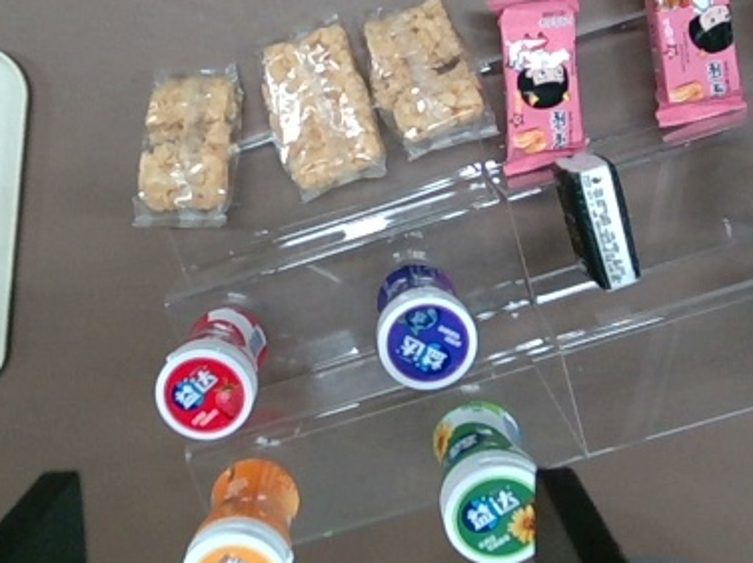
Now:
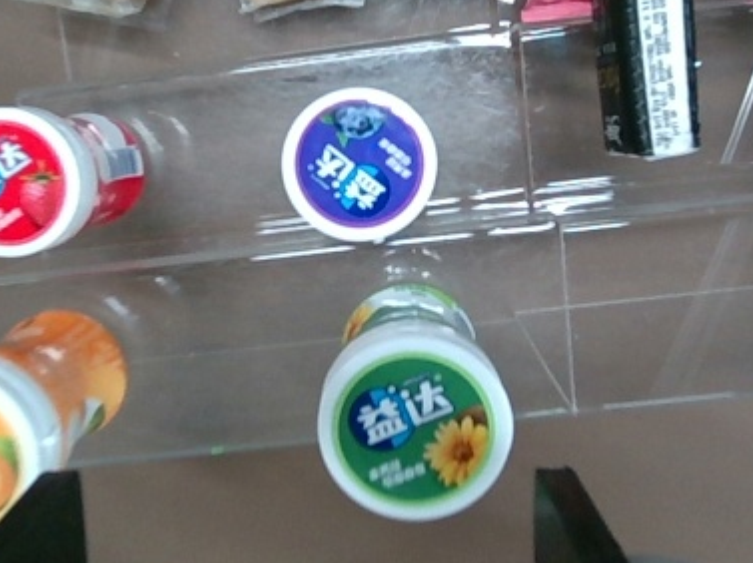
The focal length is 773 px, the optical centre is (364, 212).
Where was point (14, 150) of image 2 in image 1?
[206, 374]
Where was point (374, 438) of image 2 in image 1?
[478, 526]
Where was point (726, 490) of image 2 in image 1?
[706, 455]
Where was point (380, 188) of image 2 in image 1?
[443, 355]
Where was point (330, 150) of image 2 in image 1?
[408, 339]
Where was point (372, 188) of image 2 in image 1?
[438, 356]
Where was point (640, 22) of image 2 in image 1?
[588, 207]
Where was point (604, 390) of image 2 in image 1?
[607, 402]
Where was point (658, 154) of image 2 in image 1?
[614, 287]
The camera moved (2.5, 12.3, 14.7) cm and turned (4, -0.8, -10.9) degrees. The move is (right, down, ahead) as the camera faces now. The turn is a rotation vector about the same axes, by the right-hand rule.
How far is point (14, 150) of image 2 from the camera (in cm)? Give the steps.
Match in image 1: (206, 374)
Lens distortion: small
With the camera's turn undone = (206, 374) rotated by (-4, 0.8, 10.9) degrees = (181, 398)
Disparity in y = 398 - 150 = 248 px
Pixels from centre = 398 - 212 = 186 px
Depth = (focal length * move down - pixels from centre * move ahead) / disparity = (773 * 12.3 - 186 * 14.7) / 248 = (9507.9 - 2734.2) / 248 = 6773.7 / 248 = 27.3 cm
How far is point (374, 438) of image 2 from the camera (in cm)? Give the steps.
Match in image 1: (478, 526)
Lens distortion: small
With the camera's turn undone = (478, 526) rotated by (-4, 0.8, 10.9) degrees = (424, 609)
Disparity in y = 609 - 438 = 171 px
Pixels from centre = 609 - 212 = 397 px
Depth = (focal length * move down - pixels from centre * move ahead) / disparity = (773 * 12.3 - 397 * 14.7) / 171 = (9507.9 - 5835.9) / 171 = 3672 / 171 = 21.5 cm
